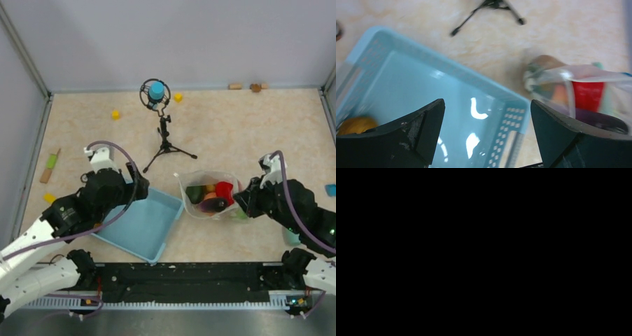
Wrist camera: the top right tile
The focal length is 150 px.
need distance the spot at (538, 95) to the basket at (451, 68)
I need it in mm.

175 mm or so.

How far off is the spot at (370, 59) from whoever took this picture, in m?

0.224 m or so.

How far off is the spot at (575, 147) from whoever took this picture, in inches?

Depth: 2.9 in.

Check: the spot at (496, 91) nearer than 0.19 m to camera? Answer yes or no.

No.

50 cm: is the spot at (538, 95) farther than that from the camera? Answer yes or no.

No.

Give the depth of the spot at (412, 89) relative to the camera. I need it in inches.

Somewhere near 11.5 in.

